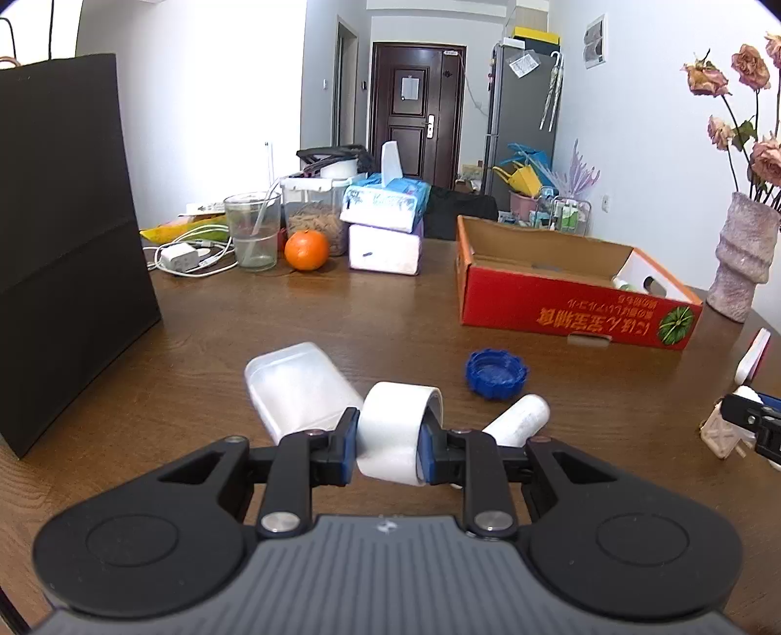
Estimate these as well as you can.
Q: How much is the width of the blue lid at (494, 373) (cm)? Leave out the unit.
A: 5.3
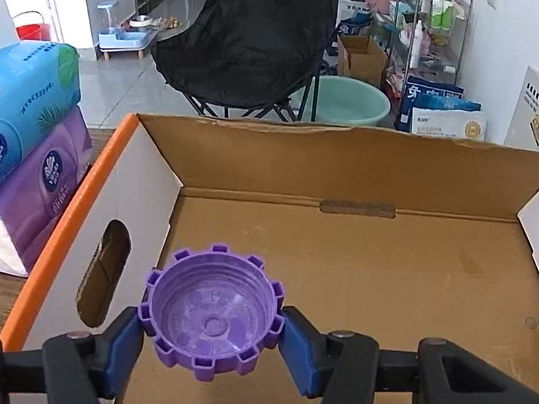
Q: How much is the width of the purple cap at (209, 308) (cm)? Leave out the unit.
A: 5.0
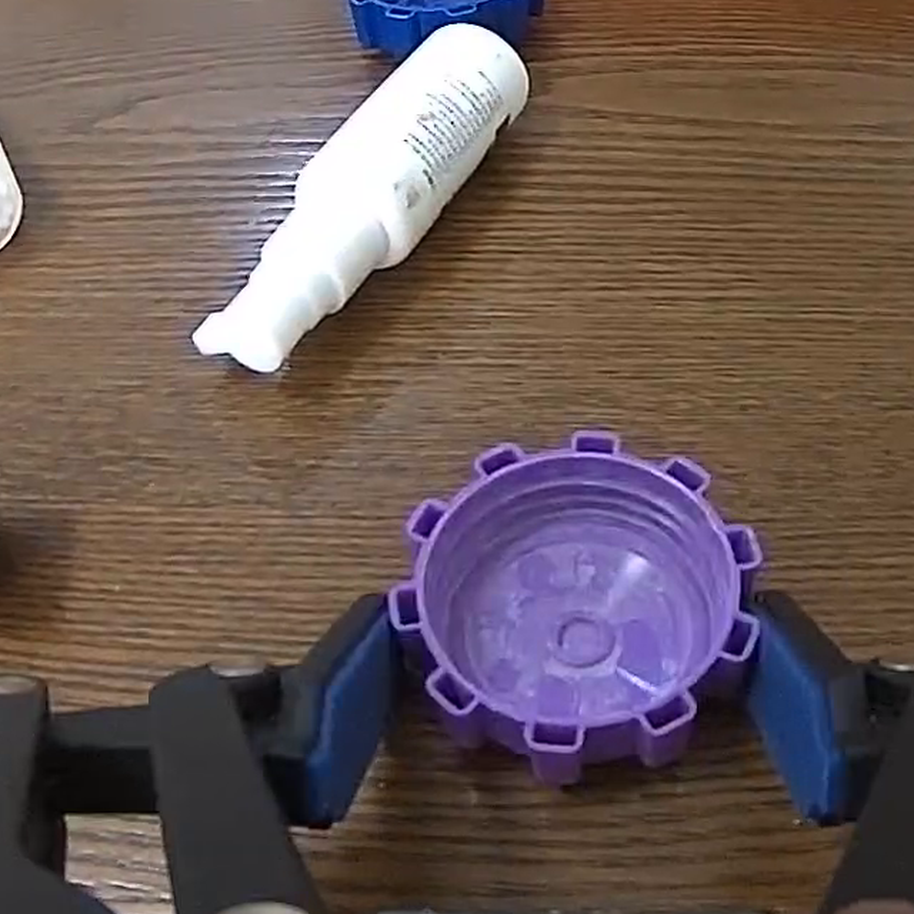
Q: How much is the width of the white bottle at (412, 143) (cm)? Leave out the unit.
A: 2.8
